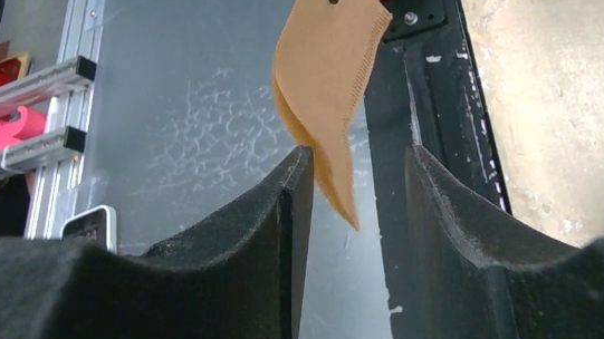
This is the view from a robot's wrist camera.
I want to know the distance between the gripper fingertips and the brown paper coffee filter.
1.7 inches
